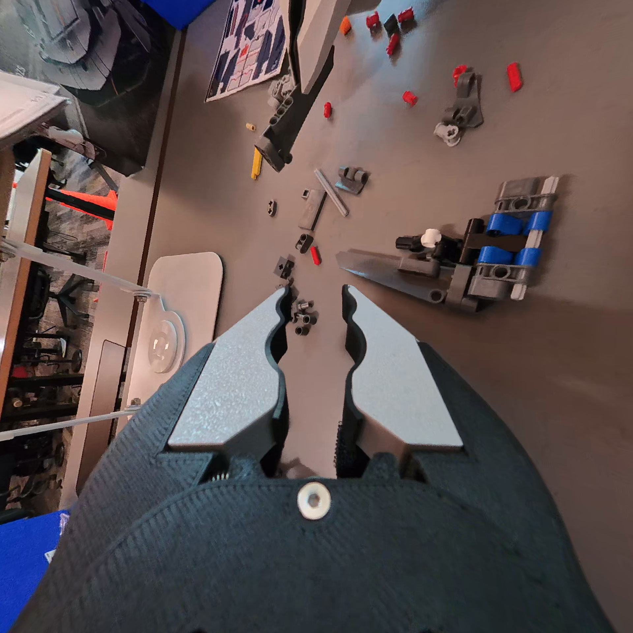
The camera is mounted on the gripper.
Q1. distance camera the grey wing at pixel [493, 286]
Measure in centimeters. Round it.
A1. 12 centimeters

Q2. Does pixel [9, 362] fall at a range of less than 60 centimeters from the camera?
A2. no

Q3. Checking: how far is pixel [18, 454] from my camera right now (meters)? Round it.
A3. 2.90 meters

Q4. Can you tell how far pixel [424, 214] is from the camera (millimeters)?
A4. 167 millimeters

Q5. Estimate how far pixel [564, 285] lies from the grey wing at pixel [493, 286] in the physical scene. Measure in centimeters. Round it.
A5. 4 centimeters

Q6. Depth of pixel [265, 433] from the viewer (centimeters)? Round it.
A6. 7 centimeters

